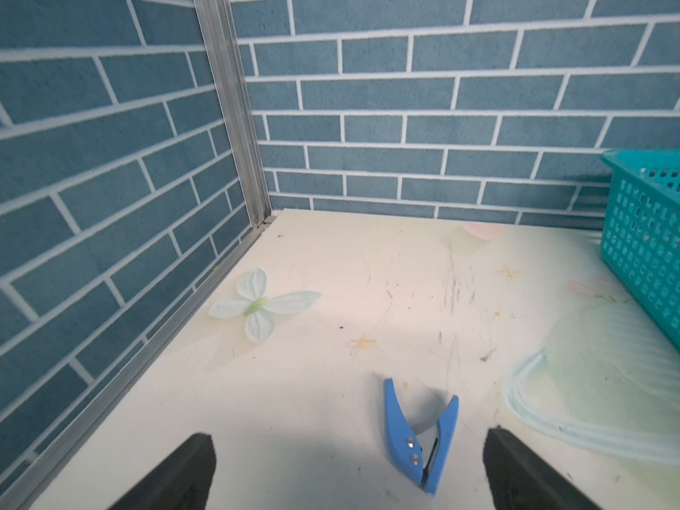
Estimate the distance from the camera to the surface at (213, 253). A rough figure will do. Tell me briefly.
424 mm.

depth of the surface at (197, 282)
A rough figure will do. Tell me briefly.
399 mm from the camera.

is the camera less than 90 mm away from the surface at (656, 495)
Answer yes or no.
No

Is the surface at (129, 290) nearer to the camera than the surface at (213, 163), or the other way round? Answer in a sentence.
The surface at (129, 290) is nearer the lens.

